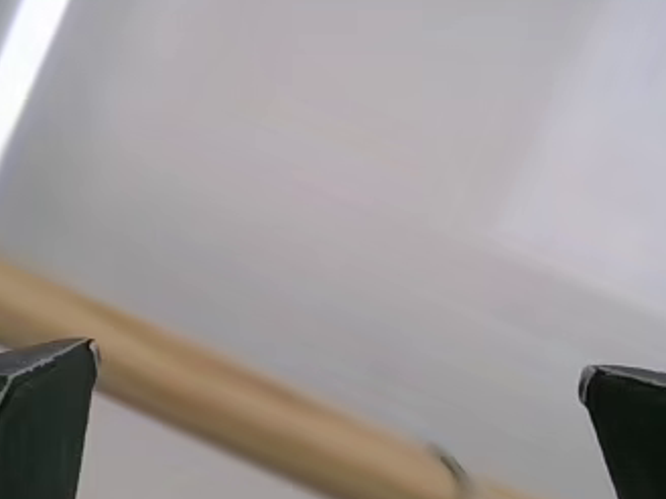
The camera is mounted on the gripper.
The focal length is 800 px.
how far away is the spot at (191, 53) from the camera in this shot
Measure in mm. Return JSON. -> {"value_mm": 885}
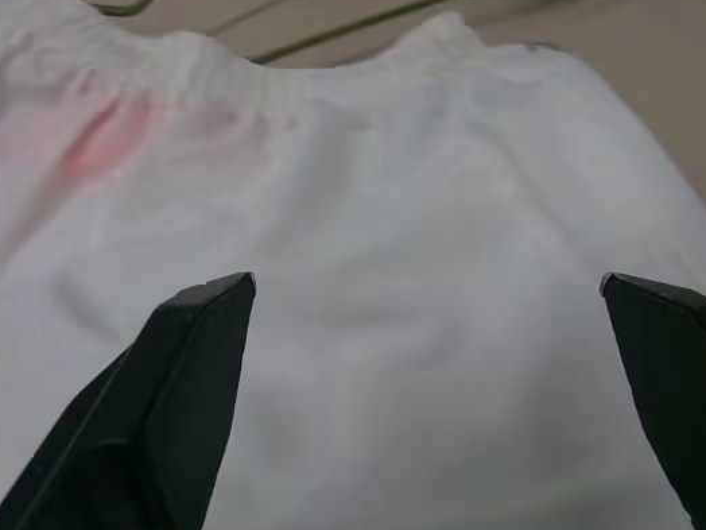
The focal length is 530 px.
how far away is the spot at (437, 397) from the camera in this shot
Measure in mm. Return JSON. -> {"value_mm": 166}
